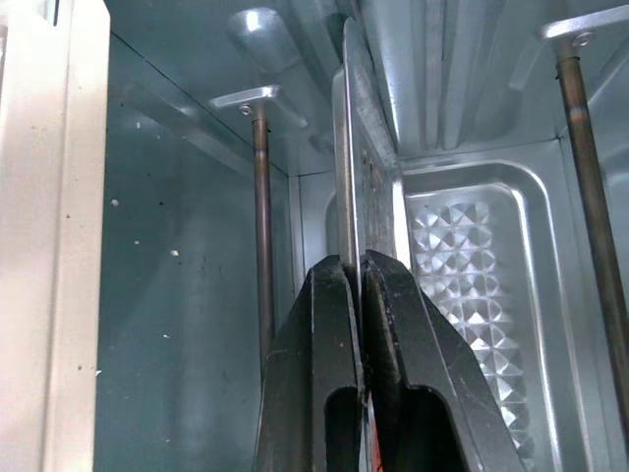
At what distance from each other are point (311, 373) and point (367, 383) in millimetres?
15

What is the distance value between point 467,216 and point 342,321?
0.226 m

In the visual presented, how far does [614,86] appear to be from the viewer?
6.08 inches

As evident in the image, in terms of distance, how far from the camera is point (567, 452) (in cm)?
23.1

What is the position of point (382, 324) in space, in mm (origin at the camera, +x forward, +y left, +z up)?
(68, -13, -16)

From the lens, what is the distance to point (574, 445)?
0.230 metres

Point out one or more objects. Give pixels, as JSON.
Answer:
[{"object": "shiny sausage tray", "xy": [367, 186]}]

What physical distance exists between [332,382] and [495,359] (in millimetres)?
232

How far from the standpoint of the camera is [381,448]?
0.065 m

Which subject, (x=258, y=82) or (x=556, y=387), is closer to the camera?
(x=258, y=82)

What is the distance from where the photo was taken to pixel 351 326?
6.7 centimetres

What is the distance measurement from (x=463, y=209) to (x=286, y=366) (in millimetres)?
235

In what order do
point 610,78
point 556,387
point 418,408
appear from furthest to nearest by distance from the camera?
point 556,387 → point 610,78 → point 418,408

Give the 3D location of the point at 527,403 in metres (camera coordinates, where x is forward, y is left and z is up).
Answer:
(0.241, -0.137, -0.106)

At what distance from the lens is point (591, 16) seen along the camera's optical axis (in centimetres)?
12.4

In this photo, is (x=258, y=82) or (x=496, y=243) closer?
(x=258, y=82)

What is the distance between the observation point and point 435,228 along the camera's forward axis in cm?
26.6

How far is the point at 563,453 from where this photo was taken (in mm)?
232
